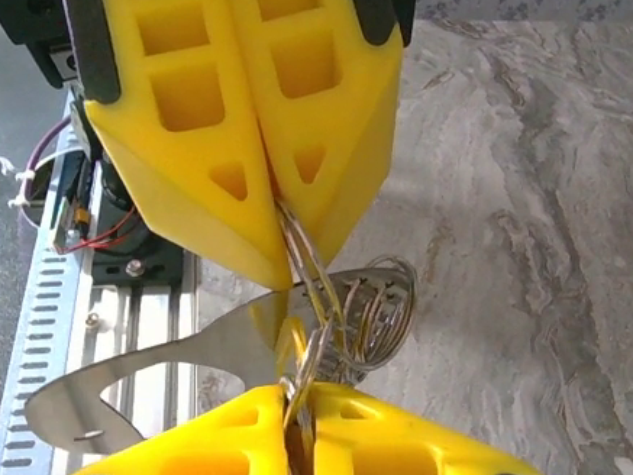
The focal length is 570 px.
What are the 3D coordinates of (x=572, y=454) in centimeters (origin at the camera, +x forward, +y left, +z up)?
(40.2, -17.6, -14.8)

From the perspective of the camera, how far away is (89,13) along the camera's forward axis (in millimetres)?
86

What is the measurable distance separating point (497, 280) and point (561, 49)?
36.1 cm

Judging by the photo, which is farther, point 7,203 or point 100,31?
point 7,203

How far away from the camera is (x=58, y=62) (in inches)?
5.50

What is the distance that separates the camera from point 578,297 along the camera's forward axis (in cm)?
47.5

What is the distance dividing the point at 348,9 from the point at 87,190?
0.452m

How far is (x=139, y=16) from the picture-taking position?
8.6 centimetres

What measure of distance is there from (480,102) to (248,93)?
1.860ft

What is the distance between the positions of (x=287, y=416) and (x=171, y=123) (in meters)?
0.048

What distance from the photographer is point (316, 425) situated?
7.9 centimetres

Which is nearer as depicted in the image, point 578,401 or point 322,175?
point 322,175

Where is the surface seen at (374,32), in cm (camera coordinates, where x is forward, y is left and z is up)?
(8.7, -0.9, 3.2)

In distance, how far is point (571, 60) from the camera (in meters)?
0.668

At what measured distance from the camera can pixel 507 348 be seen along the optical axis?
44.3 cm

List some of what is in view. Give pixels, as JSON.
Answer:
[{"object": "keyring", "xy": [368, 307]}, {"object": "flat silvery strip", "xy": [142, 372]}]

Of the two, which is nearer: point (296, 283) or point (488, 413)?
point (296, 283)

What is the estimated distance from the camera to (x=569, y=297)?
47.4cm
